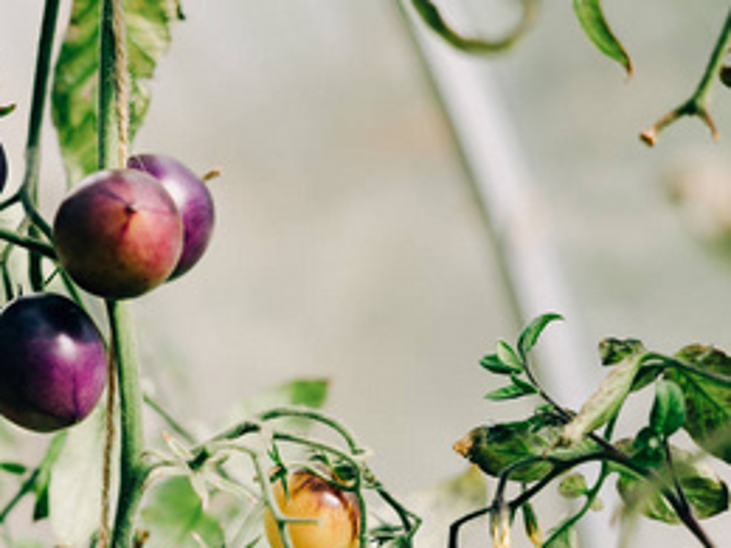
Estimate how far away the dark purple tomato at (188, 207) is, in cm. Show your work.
Endpoints: (138, 153), (182, 276)
Physical span ≈ 4.4 cm
Span in the image = √((182 - 138)² + (276 - 153)²) = 131 px
Focal length ≈ 2810 px
Depth = focal length × physical span / span in the image = 2810 × 4.4 / 131 = 94.4 cm
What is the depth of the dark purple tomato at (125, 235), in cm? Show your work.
Endpoints: (117, 168), (117, 301)
Physical span ≈ 4.2 cm
Span in the image = 301 - 168 = 133 px
Depth = focal length × physical span / span in the image = 2810 × 4.2 / 133 = 88.7 cm
